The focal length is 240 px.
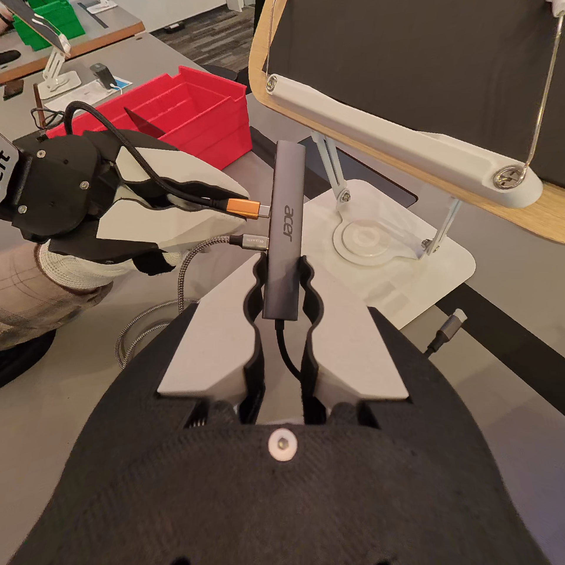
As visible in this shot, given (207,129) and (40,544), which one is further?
(207,129)

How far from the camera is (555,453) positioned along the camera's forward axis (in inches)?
7.64

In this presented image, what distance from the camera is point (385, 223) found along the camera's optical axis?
1.076 ft

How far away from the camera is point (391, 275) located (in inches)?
11.43

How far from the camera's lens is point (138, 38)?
1.185 metres

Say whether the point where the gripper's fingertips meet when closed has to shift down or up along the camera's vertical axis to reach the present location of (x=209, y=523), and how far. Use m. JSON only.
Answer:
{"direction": "down", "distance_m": 0.055}

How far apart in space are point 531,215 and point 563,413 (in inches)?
7.99

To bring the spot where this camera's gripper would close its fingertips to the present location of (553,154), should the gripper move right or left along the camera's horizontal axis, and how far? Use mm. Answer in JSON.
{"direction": "right", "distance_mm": 134}

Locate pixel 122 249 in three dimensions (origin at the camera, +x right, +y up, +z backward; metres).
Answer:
(-0.099, 0.020, -0.147)

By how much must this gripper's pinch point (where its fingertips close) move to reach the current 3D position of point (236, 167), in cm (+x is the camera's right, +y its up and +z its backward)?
(-8.9, 20.4, -30.0)

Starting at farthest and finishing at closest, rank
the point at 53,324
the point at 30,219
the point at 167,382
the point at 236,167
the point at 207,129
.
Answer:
the point at 236,167, the point at 207,129, the point at 53,324, the point at 30,219, the point at 167,382

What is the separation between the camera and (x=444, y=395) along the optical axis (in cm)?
6.4

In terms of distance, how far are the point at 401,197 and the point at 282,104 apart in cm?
23.2

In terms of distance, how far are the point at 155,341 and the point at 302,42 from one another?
256 millimetres

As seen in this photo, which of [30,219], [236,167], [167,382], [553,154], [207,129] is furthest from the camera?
[236,167]

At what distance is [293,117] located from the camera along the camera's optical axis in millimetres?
217

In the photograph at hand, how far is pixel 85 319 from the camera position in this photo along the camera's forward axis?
32.5cm

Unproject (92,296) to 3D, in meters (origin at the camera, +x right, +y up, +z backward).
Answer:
(-0.210, -0.015, -0.262)

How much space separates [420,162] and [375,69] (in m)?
0.079

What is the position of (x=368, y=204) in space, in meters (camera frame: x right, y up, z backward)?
(0.128, 0.116, -0.352)

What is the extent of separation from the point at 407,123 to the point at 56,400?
1.422 ft

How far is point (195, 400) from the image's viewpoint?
0.062 metres

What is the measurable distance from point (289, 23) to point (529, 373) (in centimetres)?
38.5

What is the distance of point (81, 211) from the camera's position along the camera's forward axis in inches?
5.89

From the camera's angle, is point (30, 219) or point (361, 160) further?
point (361, 160)

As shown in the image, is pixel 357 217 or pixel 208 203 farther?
pixel 357 217

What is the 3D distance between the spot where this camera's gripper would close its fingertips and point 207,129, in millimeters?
346
